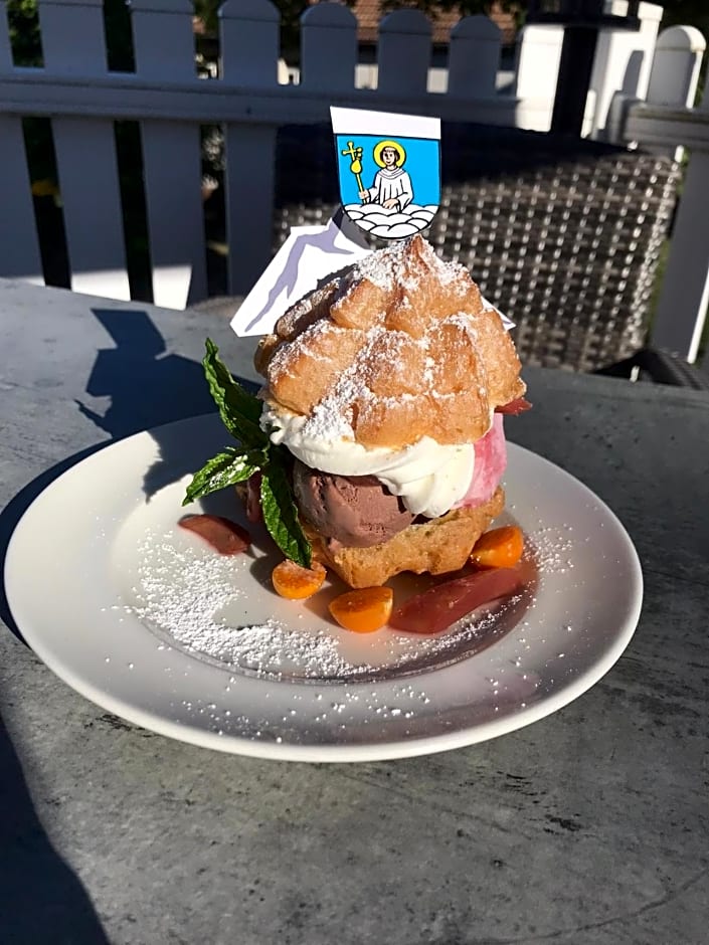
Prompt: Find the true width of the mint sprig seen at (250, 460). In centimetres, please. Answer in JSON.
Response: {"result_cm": 4.2}

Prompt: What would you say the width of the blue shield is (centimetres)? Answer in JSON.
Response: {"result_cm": 4.6}

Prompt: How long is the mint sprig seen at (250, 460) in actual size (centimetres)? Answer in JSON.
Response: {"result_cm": 9.8}

